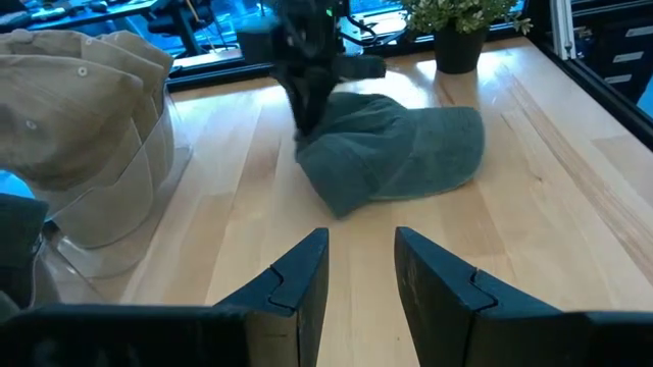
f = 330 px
### Would a small rightward step of the gripper, as seen by the wrist camera, shrink its side-to-side gap to the hat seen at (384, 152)?
A. yes
B. no
A.

### To slide the hat horizontally in the image until it touches the button seen at (21, 36), which way does the hat move, right or left?
A. left
B. right
A.

### Measuring sideways from the button seen at (21, 36), which edge of the frame, right or left, could a ruler reach in the shortest distance?
A. left
B. right
A.

### Would the tan cap seen at (68, 97) have to move rightward in the picture to reach its centre?
A. yes
B. no
A.

### If the image is read out row by row starting from the top, is the button seen at (21, 36) reached before the hat?
A. yes
B. no
A.

